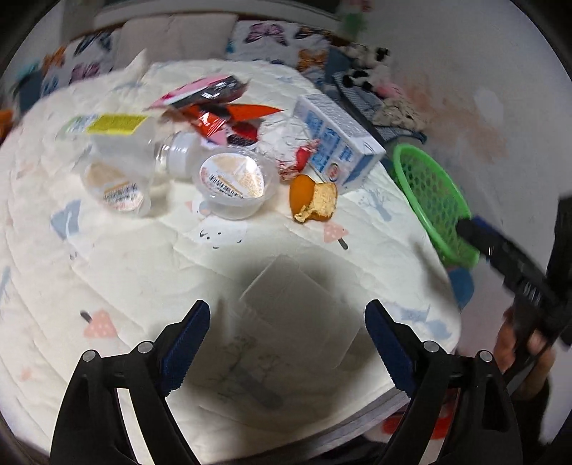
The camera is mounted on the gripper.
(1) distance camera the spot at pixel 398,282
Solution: about 19.7 centimeters
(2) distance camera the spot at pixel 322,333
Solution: about 15.2 centimeters
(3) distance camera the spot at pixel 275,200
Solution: about 20.0 centimeters
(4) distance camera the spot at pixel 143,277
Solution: about 13.3 centimeters
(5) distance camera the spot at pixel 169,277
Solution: about 14.0 centimeters
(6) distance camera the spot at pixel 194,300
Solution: about 13.8 centimeters
